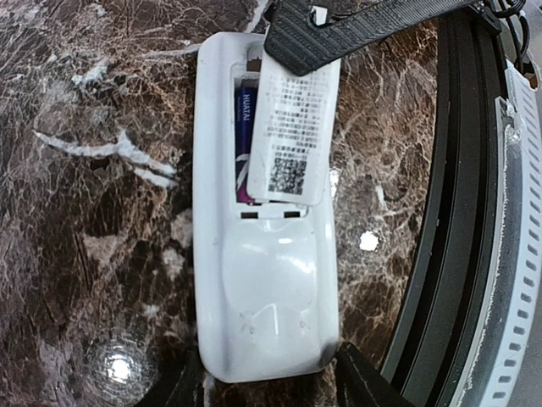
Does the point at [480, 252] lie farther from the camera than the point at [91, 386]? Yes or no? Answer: yes
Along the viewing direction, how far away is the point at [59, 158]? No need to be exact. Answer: roughly 99 mm
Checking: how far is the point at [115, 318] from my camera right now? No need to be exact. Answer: roughly 93 mm
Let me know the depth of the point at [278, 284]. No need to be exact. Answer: roughly 88 mm
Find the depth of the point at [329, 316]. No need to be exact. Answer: roughly 91 mm
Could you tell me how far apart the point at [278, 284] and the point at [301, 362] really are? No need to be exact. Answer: roughly 28 mm
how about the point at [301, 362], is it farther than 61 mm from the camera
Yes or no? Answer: yes
